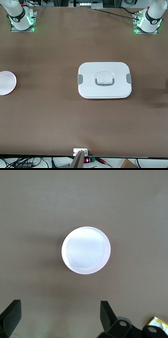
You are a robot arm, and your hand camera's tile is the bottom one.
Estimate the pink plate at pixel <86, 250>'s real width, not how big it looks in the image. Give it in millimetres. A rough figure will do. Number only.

186

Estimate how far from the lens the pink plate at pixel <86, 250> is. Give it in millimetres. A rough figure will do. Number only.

524

